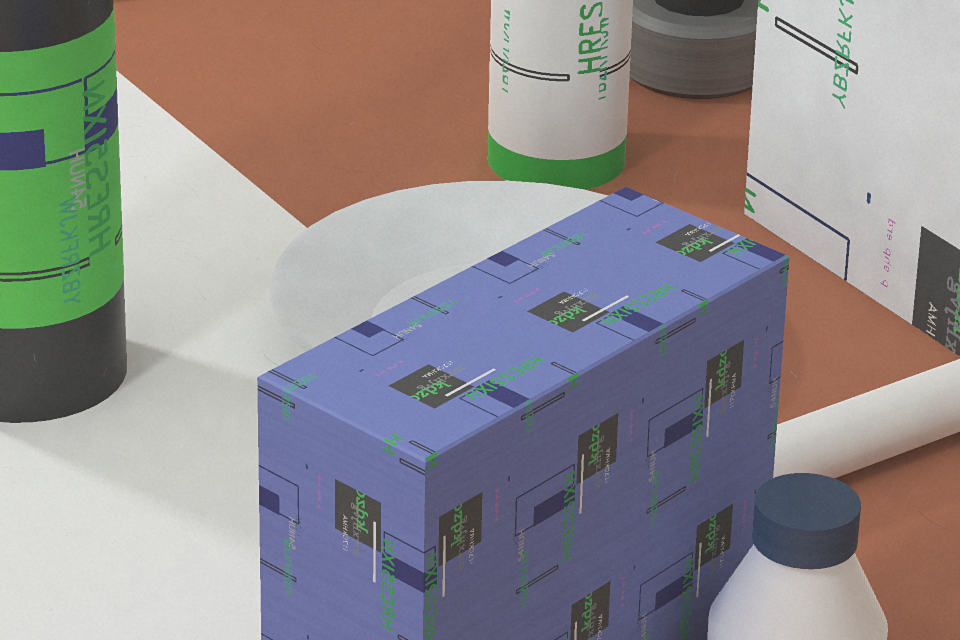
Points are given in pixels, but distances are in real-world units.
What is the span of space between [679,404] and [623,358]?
3.7cm

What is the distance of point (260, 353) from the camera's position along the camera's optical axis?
1290 millimetres

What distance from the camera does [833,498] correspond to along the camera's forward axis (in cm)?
96.1

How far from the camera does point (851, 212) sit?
4.371 ft

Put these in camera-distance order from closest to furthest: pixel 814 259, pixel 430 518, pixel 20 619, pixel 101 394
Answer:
pixel 430 518 → pixel 20 619 → pixel 101 394 → pixel 814 259

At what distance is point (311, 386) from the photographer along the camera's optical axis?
2.971 ft

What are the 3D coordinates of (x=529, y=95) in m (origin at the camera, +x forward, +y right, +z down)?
(1.391, 0.020, -0.092)

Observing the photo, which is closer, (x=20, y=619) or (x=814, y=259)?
(x=20, y=619)

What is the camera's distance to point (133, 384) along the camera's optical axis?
1269mm

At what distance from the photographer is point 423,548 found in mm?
889

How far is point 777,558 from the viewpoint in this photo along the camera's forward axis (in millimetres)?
954

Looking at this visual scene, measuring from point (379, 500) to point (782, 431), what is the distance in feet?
1.097

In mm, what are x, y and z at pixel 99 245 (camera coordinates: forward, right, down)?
(1226, -138, -27)

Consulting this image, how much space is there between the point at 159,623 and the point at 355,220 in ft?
0.853

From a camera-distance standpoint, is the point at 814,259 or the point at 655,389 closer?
the point at 655,389

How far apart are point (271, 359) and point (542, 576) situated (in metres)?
0.368

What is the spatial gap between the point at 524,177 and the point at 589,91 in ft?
0.158

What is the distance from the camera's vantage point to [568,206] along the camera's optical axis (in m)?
1.362

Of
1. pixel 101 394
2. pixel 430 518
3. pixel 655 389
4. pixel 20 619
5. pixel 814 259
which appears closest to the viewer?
pixel 430 518

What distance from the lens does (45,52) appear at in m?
1.173

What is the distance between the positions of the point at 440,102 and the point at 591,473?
56.4 cm

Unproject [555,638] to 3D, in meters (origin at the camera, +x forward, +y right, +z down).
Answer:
(0.952, 0.021, 0.089)
